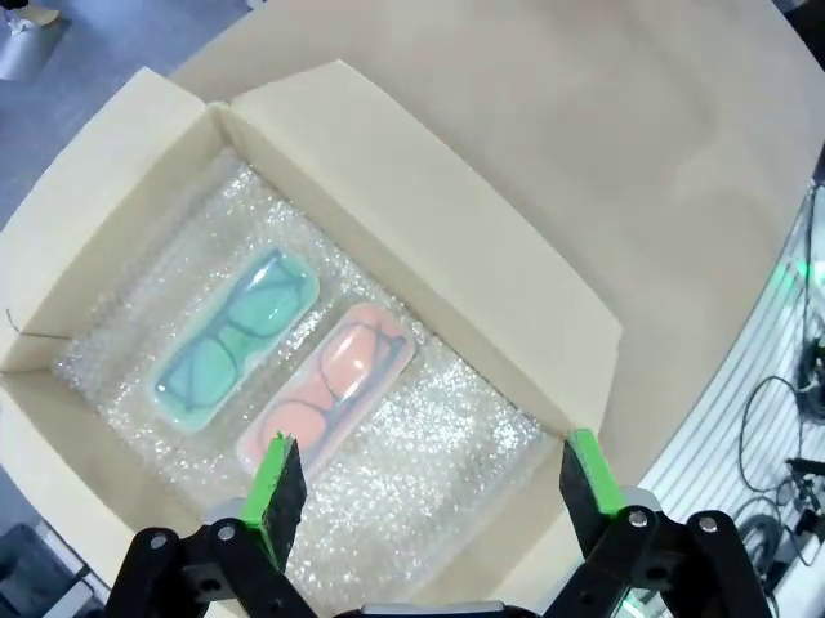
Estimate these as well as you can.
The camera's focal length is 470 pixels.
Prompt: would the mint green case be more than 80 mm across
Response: no

